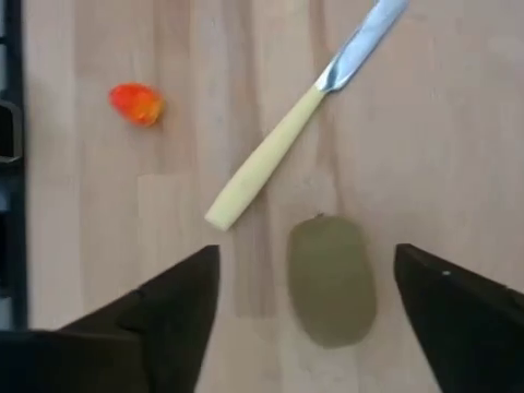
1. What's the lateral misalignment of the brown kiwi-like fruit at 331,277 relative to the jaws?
0.019 m right
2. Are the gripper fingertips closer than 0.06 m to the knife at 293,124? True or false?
false
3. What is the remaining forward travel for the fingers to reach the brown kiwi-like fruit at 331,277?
approx. 0.056 m
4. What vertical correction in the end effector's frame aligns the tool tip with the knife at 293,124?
0.022 m up
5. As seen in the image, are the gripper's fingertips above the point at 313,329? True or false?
true
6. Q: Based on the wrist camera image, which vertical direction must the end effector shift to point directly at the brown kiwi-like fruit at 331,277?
down
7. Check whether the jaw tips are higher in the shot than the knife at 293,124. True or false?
false
